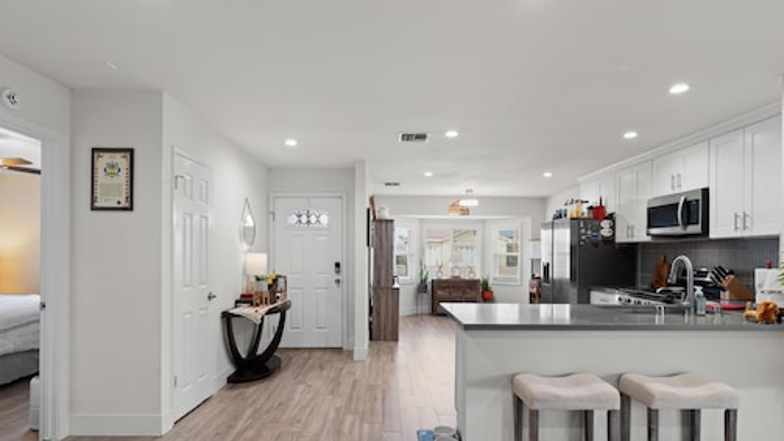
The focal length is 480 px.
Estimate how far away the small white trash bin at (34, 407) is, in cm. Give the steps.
Edge pixels: (34, 376), (33, 431)
Actual span ~ 39.4 cm
Span in pixels = sqrt((34 - 33)**2 + (431 - 376)**2) = 55 px
Distance = focal length * actual span / span in pixels = 480 * 39.4 / 55 = 343.9 cm
